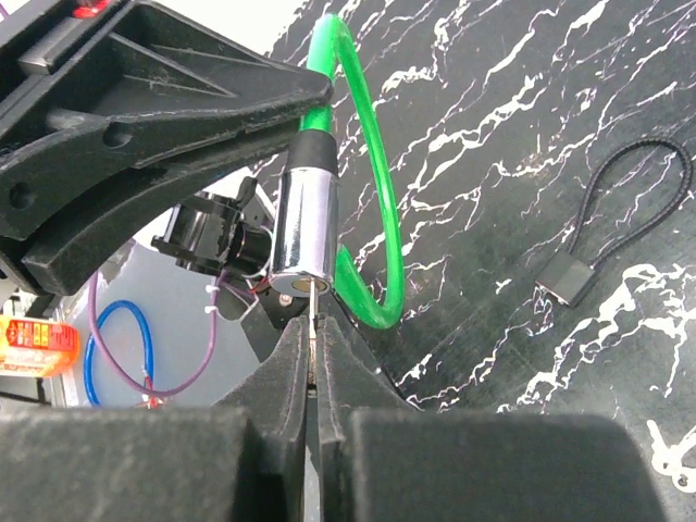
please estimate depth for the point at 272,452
Around 0.043 meters.
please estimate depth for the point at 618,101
Around 0.387 meters.
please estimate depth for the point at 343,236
Around 0.518 meters.
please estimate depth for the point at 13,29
Around 0.140 meters.
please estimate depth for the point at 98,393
Around 0.737 meters.
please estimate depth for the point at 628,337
Around 0.343 meters.
